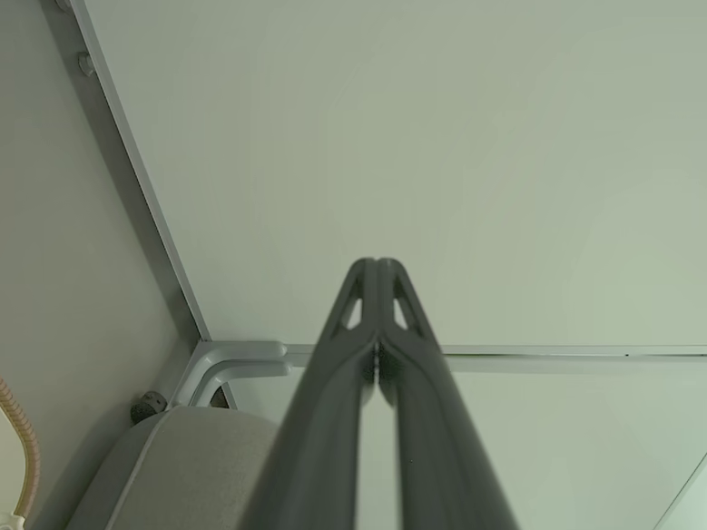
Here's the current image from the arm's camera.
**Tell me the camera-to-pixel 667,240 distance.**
685 mm.

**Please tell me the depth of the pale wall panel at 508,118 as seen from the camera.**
599 mm.

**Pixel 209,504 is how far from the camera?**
596 mm.

